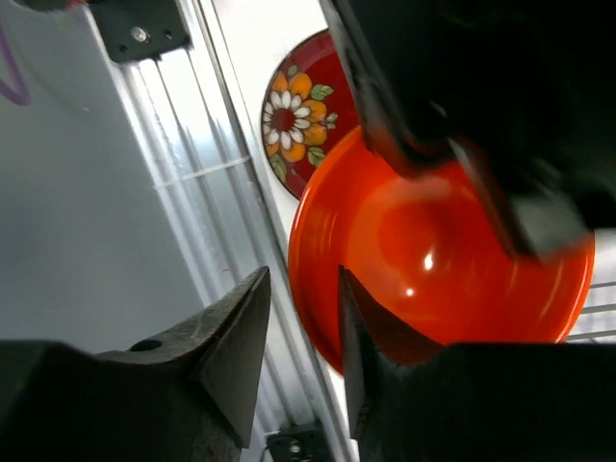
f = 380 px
Give me the depth of pixel (55, 397). (Unit: cm)

In camera coordinates, pixel (55, 397) has a depth of 3.5 cm.

Find the distance between pixel (196, 41) and the camera. (Unit: cm)

The z-distance from the camera to pixel (196, 41) is 31.8 cm.

How far is the bowl located at (452, 250) from where the picture was taken? (Unit: cm)

Seen from the camera, the bowl located at (452, 250) lies at a depth of 17.4 cm.

Camera-wise, pixel (526, 269) or pixel (12, 173), which is closer?

Between pixel (526, 269) and pixel (12, 173), the one that comes first in depth is pixel (526, 269).

Tell which is farther away: pixel (177, 347) or pixel (329, 288).

As for pixel (177, 347) and pixel (329, 288), the farther away is pixel (329, 288).

Tell me the distance from the viewpoint to pixel (528, 320). (Unit: cm)

In this image, the depth of pixel (528, 320) is roughly 15.0 cm.

Find the distance between pixel (329, 288) and pixel (528, 320). (Unit: cm)

Taking depth into account, pixel (329, 288) and pixel (528, 320) are 8.1 cm apart.

